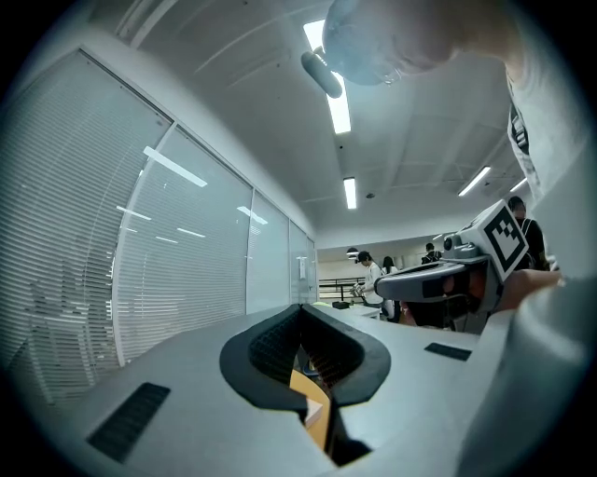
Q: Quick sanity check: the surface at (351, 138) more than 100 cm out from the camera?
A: Yes
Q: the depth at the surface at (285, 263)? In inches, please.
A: I'd say 81 in.
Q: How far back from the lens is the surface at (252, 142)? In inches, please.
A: It's 63 in away.
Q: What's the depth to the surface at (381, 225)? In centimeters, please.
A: Maybe 306 cm.
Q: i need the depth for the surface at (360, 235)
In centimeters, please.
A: The surface at (360, 235) sits about 323 cm away.
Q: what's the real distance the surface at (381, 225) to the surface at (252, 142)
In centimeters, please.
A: It's about 312 cm.
